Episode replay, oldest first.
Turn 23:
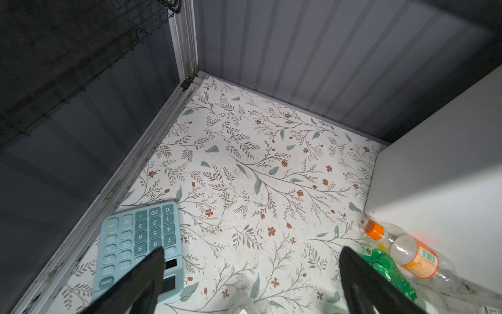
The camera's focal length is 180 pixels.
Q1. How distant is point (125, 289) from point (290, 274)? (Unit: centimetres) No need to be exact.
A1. 32

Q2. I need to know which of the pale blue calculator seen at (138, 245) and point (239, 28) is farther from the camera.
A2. point (239, 28)

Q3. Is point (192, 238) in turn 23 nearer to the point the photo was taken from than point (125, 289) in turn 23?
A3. no

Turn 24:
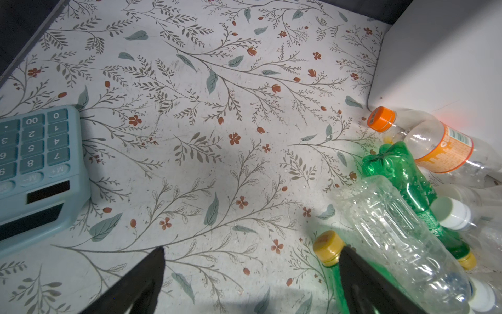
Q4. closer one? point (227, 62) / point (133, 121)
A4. point (133, 121)

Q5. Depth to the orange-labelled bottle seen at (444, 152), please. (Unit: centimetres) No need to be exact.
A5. 22

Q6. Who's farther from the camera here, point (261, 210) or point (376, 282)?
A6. point (261, 210)

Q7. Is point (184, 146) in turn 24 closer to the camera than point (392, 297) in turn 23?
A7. no

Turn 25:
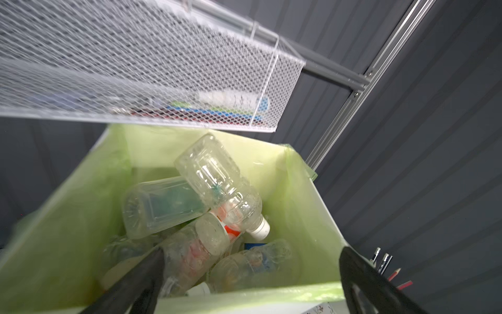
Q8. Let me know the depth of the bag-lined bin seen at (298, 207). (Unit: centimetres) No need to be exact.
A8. 28

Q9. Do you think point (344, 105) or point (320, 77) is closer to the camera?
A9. point (320, 77)

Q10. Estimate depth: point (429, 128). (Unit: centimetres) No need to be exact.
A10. 44

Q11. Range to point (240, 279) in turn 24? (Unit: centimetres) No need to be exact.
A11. 19

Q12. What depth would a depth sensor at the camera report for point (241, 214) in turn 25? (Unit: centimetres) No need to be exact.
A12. 23

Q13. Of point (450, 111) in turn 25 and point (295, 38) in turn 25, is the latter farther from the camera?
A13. no

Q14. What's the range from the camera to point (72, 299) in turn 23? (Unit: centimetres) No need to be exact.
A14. 25

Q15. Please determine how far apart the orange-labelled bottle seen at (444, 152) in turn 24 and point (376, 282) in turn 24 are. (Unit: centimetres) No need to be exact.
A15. 25

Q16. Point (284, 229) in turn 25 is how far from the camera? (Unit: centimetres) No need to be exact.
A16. 32

